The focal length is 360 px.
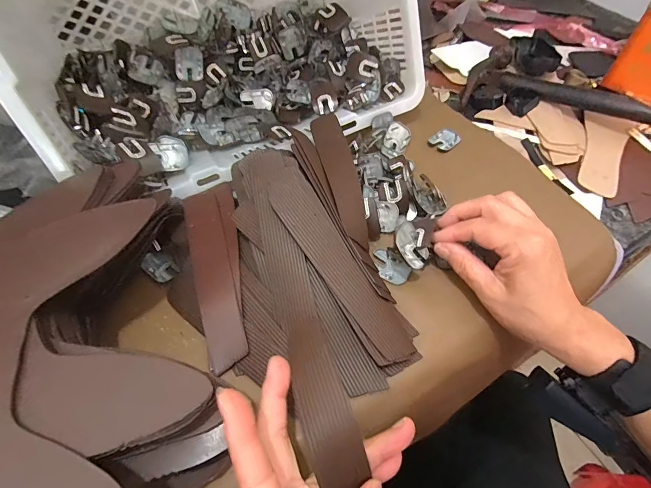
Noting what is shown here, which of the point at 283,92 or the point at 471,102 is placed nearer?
the point at 283,92

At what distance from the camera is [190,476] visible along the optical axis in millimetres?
242

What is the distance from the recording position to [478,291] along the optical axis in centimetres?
28.6

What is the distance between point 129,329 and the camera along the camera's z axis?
0.321m

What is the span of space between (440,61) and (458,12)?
10.4cm

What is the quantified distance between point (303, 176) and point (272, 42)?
0.252m

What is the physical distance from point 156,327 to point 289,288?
0.392ft

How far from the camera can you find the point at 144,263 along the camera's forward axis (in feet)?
1.148

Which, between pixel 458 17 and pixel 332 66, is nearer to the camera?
pixel 332 66

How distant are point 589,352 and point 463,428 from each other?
34.1 centimetres

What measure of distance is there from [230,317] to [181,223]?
109 millimetres

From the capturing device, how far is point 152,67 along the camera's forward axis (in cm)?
43.0

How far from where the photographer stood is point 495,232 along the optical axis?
0.884ft

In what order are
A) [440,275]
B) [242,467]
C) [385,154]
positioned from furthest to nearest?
[385,154], [440,275], [242,467]

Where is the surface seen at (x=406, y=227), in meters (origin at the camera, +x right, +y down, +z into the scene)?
(0.071, -0.014, 0.308)

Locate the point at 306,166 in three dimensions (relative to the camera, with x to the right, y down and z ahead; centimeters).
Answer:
(-1.6, -7.2, 34.3)

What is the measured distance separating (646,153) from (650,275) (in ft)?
1.714

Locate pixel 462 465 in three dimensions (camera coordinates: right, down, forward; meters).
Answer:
(0.201, 0.322, 0.507)

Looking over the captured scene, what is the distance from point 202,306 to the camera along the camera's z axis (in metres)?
0.310

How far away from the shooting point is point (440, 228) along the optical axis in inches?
12.58

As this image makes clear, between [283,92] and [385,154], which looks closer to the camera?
[385,154]

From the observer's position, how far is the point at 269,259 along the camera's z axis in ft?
1.044

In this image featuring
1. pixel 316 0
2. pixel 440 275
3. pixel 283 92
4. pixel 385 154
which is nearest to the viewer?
pixel 440 275
